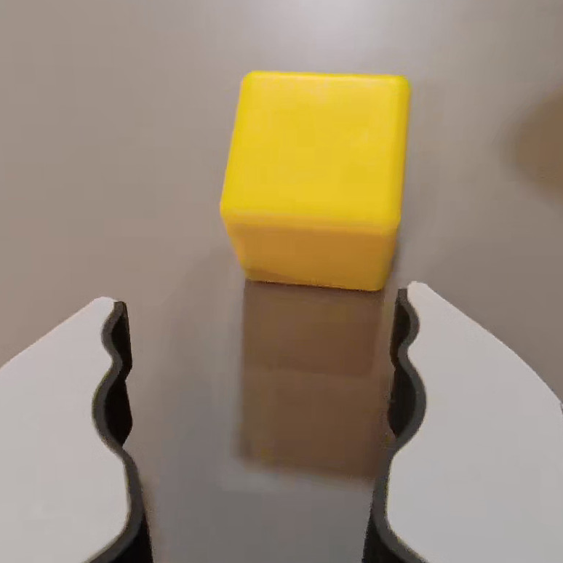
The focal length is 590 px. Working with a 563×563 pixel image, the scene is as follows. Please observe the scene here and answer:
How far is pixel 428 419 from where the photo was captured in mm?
89

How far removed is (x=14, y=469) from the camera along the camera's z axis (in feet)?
0.26

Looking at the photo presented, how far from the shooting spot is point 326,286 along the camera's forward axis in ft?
0.55

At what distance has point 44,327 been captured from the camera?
176 millimetres

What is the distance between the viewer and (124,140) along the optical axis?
199 millimetres

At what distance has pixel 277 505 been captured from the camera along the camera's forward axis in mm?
150

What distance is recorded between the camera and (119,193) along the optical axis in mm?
192

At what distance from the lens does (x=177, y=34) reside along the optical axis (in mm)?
214
